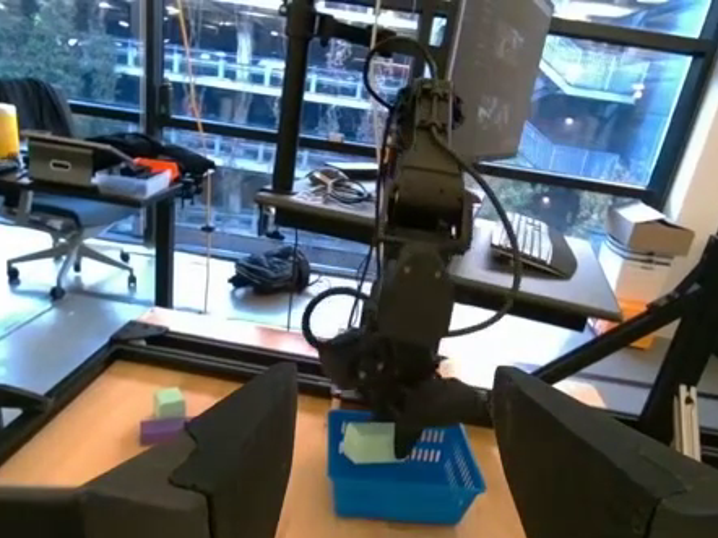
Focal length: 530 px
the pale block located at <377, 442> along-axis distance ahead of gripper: 0.34 m
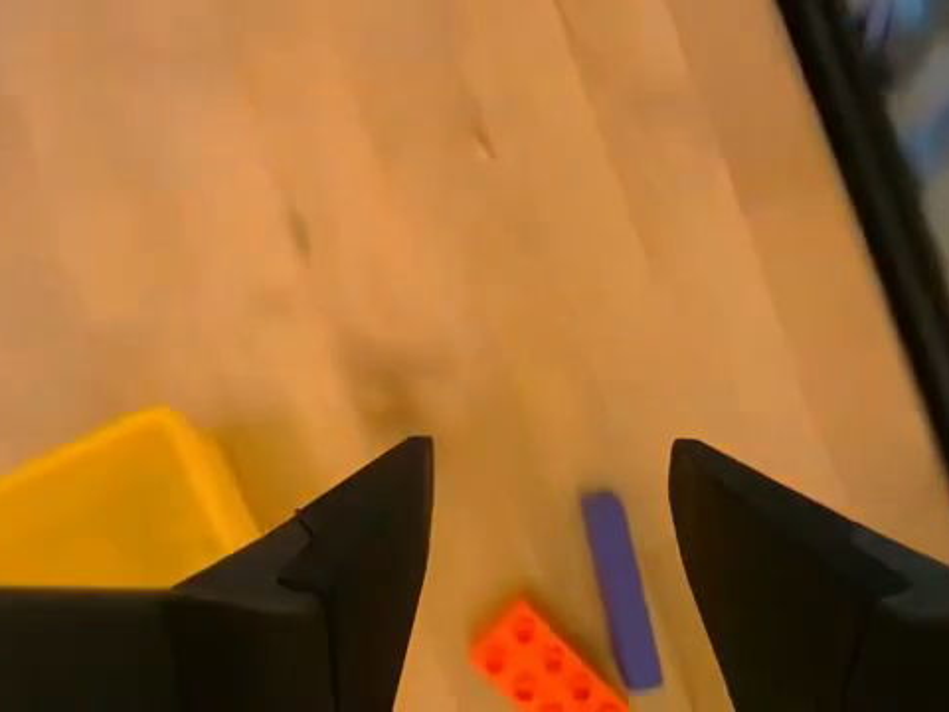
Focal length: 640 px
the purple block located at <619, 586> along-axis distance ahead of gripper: 0.11 m
